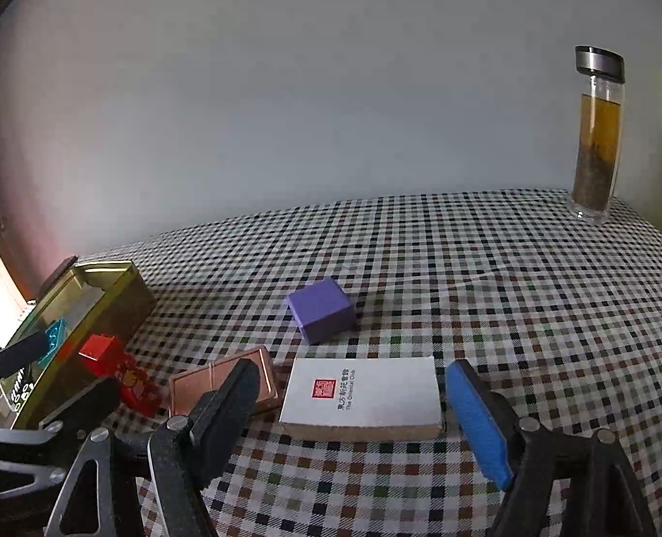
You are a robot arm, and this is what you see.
What's the difference between how far the point at column 552, row 286 is and how far the point at column 196, row 435 is from the camera?
1. 12.1 centimeters
2. 40.4 centimeters
3. 22.1 centimeters
1.
Q: distance between the point at column 196, row 435 and the point at column 229, row 184?
1. 60.1 centimeters
2. 93.0 centimeters
3. 38.8 centimeters
3.
I need to know which of the point at column 134, row 237 and the point at column 510, row 301 is farther from the camera.
1. the point at column 510, row 301
2. the point at column 134, row 237
2.
What distance separates the point at column 380, row 408 from the camera?
1. 12.1 centimeters
2. 20.7 centimeters
1.
Camera-to-point at column 229, row 184 range?
1. 21.2 centimeters
2. 39.9 centimeters
2.
